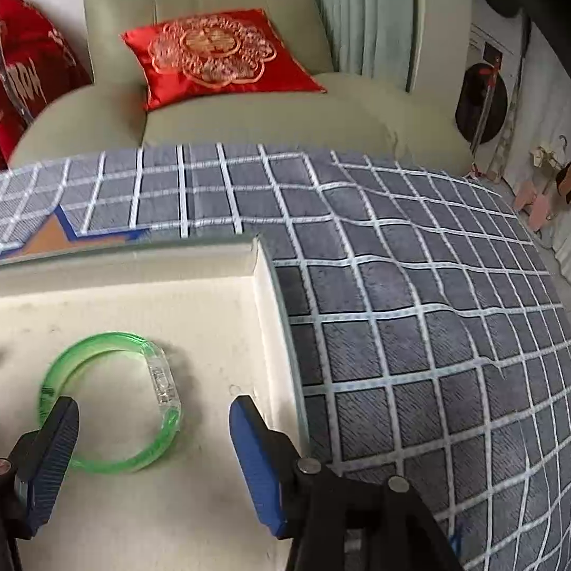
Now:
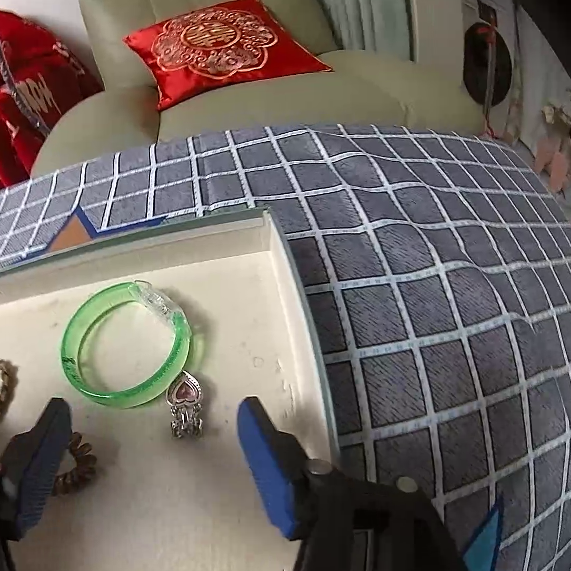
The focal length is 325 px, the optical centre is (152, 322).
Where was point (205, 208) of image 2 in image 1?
[190, 223]
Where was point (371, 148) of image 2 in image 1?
[362, 180]
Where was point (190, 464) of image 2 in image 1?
[163, 488]
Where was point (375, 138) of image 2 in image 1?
[367, 170]
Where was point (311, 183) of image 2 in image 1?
[300, 210]
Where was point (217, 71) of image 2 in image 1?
[211, 79]
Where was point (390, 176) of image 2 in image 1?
[378, 211]
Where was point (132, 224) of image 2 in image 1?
[114, 233]
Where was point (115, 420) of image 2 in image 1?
[87, 438]
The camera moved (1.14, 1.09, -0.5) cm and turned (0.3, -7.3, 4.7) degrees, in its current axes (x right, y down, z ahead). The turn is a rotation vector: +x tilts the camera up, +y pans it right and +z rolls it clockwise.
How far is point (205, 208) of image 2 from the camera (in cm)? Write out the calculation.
Match in image 1: (190, 223)
Lens distortion: too large to triangulate
Depth by eye ≈ 23.0 cm
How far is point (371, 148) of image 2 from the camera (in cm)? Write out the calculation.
Match in image 1: (362, 180)
Lens distortion: too large to triangulate
Depth by eye ≈ 21.0 cm
